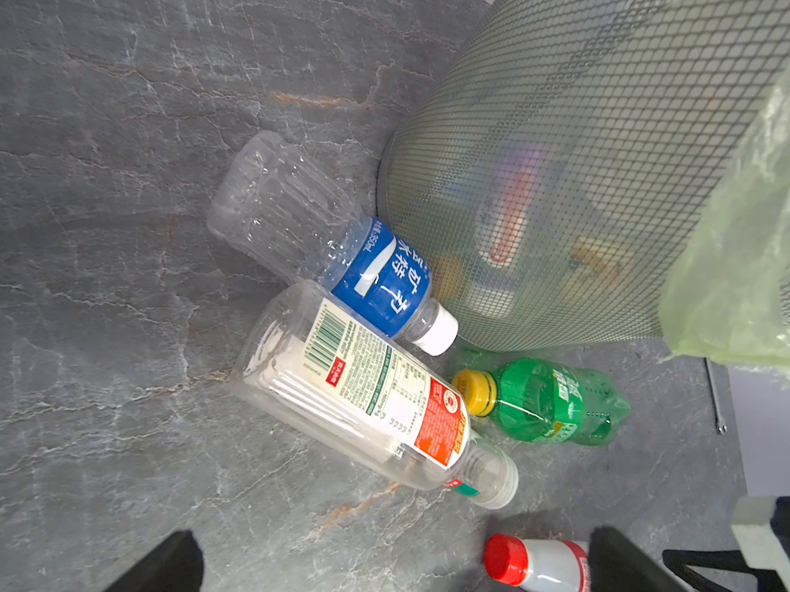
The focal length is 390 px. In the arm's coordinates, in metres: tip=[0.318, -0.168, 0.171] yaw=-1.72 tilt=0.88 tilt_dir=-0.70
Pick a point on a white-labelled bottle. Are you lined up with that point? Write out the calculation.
White-labelled bottle: pixel (365, 399)
Going straight down, the gripper lands at: (238, 486)
Error right in the image ≈ 0.041 m
Error up in the image ≈ 0.043 m
Image right, in the arm's axes = (cos(yaw), sin(yaw)) = (cos(-1.72), sin(-1.72)) = (-0.149, -0.989)
Image up, in the arm's axes = (-sin(yaw), cos(yaw)) = (0.989, -0.149)
Move = error right × image right + error up × image up = 0.041 × (-0.149, -0.989) + 0.043 × (0.989, -0.149) = (0.036, -0.047) m
Goal = tip + move = (0.318, -0.168) + (0.036, -0.047) = (0.354, -0.215) m
Distance to move = √(0.036² + (-0.047)²) = 0.059 m
Lined up (within 0.02 m)? 0.059 ≥ 0.02, so no
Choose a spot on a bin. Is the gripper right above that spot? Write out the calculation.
Bin: pixel (606, 140)
Going straight down, the gripper lands at: (238, 486)
Error right in the image ≈ 0.090 m
Error up in the image ≈ 0.132 m
Image right, in the arm's axes = (cos(yaw), sin(yaw)) = (cos(-1.72), sin(-1.72)) = (-0.149, -0.989)
Image up, in the arm's axes = (-sin(yaw), cos(yaw)) = (0.989, -0.149)
Move = error right × image right + error up × image up = 0.090 × (-0.149, -0.989) + 0.132 × (0.989, -0.149) = (0.117, -0.109) m
Goal = tip + move = (0.318, -0.168) + (0.117, -0.109) = (0.435, -0.277) m
Distance to move = √(0.117² + (-0.109)²) = 0.160 m
Lined up (within 0.02 m)? 0.160 ≥ 0.02, so no
